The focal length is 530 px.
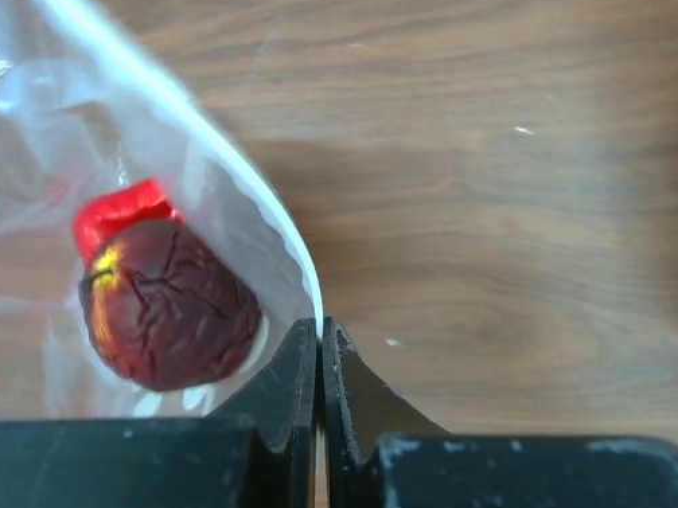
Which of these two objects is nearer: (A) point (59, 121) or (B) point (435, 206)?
(B) point (435, 206)

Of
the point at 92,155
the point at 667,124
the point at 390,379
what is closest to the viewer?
the point at 667,124

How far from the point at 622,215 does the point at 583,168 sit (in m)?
0.03

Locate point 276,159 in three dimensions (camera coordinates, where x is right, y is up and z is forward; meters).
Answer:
(-0.039, 0.058, 0.328)

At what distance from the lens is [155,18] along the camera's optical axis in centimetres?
34.5

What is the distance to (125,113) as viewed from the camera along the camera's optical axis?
13.81 inches

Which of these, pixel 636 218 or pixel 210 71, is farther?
pixel 210 71

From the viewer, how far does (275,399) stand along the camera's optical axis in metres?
0.09

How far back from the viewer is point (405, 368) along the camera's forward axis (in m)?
0.31

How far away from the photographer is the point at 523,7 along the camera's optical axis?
0.931ft

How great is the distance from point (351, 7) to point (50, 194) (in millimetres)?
250

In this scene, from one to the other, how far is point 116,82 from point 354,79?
16.5 centimetres

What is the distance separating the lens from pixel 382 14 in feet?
1.00

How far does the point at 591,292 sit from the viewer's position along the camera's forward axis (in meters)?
0.28

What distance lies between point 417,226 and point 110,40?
24.2 centimetres

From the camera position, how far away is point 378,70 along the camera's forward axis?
12.09 inches

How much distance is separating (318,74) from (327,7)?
39 millimetres

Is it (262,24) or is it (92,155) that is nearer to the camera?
(262,24)

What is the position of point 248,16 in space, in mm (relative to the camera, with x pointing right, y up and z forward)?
(-56, 146, 327)

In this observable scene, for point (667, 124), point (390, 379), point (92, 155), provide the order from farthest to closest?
1. point (92, 155)
2. point (390, 379)
3. point (667, 124)

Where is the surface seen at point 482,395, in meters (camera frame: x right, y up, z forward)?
(0.082, -0.081, 0.303)

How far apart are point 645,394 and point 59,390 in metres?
0.40

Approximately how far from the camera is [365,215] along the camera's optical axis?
315mm
